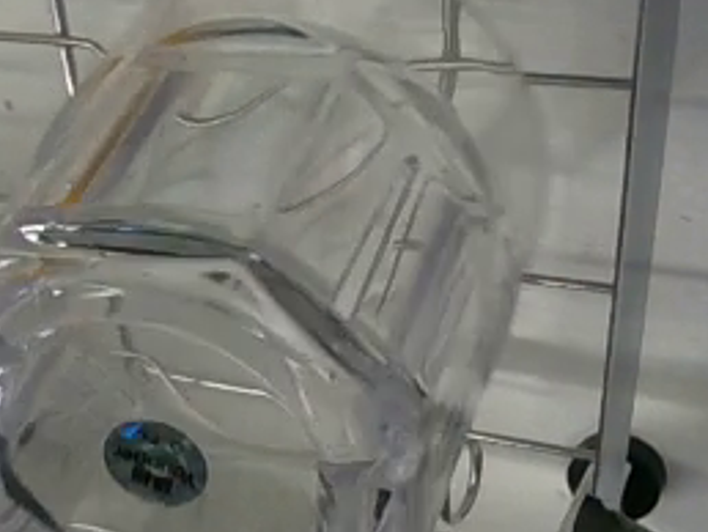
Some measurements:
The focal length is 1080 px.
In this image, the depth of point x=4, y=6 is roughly 11.2in.
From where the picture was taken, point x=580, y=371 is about 10.4in away.
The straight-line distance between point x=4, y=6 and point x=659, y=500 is 8.3in.
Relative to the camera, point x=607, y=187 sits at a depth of 9.5in.
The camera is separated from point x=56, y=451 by 5.2in.
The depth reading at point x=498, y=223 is 10.0in.
